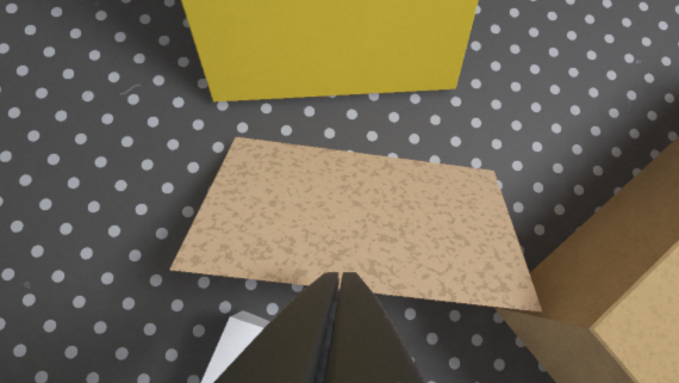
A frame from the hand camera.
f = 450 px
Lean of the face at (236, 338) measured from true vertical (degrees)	71°
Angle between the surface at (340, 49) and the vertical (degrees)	26°
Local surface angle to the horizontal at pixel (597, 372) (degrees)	90°
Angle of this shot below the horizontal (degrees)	80°
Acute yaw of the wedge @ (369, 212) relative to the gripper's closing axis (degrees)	7°
